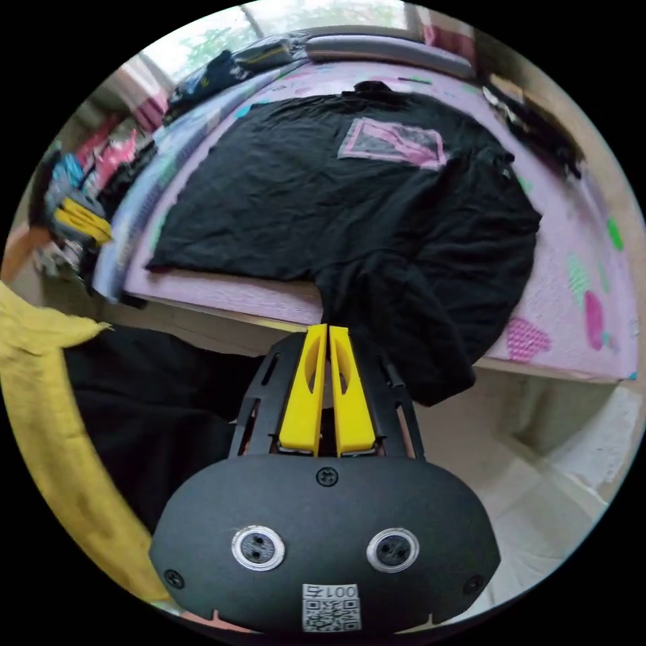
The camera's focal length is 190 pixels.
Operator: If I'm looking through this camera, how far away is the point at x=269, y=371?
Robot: 8.6 cm
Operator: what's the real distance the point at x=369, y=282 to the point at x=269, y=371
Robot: 12.6 cm
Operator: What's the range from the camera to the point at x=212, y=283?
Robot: 24.0 cm
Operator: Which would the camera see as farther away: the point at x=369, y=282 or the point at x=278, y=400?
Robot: the point at x=369, y=282
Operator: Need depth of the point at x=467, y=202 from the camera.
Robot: 17.8 cm
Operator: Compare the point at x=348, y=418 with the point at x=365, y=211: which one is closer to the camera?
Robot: the point at x=348, y=418
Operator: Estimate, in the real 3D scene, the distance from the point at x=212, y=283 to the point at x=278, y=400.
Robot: 24.1 cm
